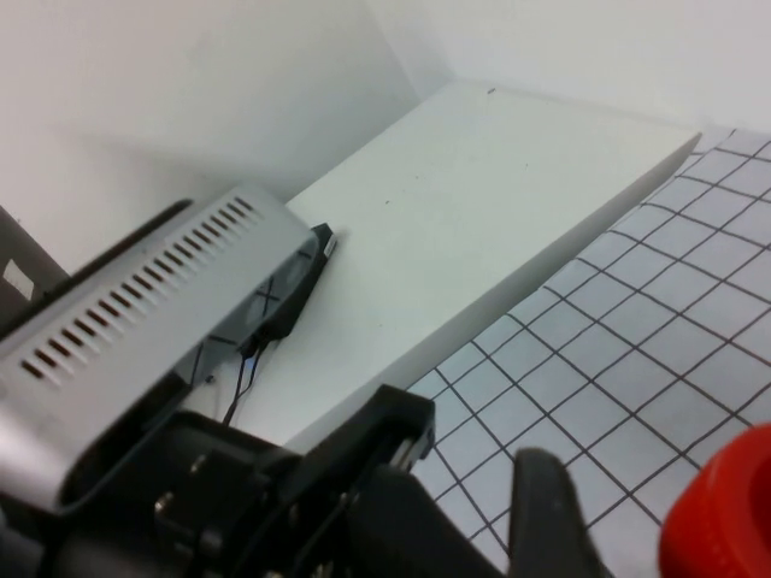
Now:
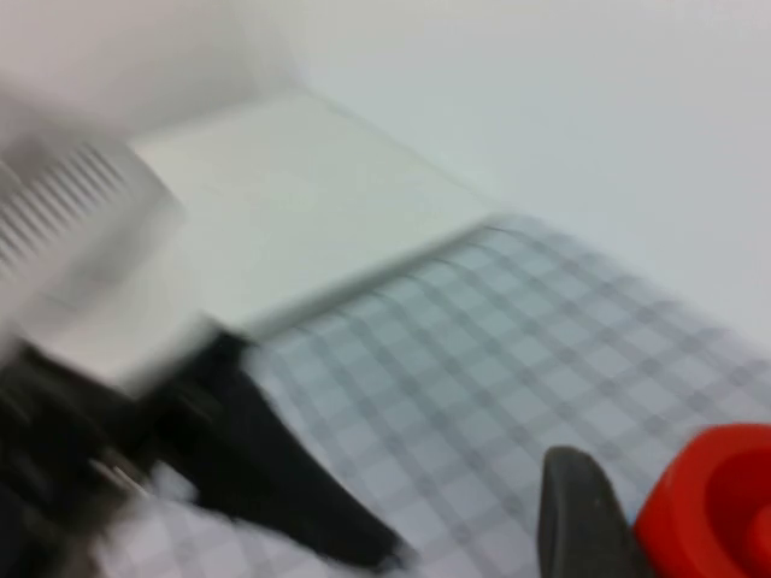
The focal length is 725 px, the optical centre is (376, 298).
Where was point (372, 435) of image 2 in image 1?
[601, 407]
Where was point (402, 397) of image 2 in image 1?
[628, 361]
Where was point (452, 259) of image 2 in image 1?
[657, 199]
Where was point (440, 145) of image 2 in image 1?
[616, 83]
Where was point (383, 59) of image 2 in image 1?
[533, 17]
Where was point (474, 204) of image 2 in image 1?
[670, 134]
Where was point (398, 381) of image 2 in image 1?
[618, 344]
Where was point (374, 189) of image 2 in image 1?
[555, 154]
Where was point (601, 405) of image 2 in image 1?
out of view
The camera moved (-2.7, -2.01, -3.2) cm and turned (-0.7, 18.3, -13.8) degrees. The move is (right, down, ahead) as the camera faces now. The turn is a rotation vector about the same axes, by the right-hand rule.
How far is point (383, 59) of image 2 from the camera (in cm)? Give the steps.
Same point in image 1: (533, 17)
Lens distortion: small
Without the rotation = (533, 17) rotated by (0.7, -18.3, 13.8) degrees = (363, 33)
Disparity in y = 33 - 59 = -26 px
Pixels from centre = 33 - 298 = -265 px
Depth = (focal length · move down - pixels from centre · move ahead) / disparity = (725 · (-2.01) - (-265) · (-3.2)) / (-26) = (-1457.25 - 848) / (-26) = -2305.25 / (-26) = 88.7 cm
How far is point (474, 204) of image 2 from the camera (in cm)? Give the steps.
Same point in image 1: (670, 134)
Lens distortion: small
Without the rotation = (670, 134) rotated by (0.7, -18.3, 13.8) degrees = (455, 181)
Disparity in y = 181 - 204 = -23 px
Pixels from centre = 181 - 298 = -117 px
Depth = (focal length · move down - pixels from centre · move ahead) / disparity = (725 · (-2.01) - (-117) · (-3.2)) / (-23) = (-1457.25 - 374.4) / (-23) = -1831.65 / (-23) = 79.6 cm
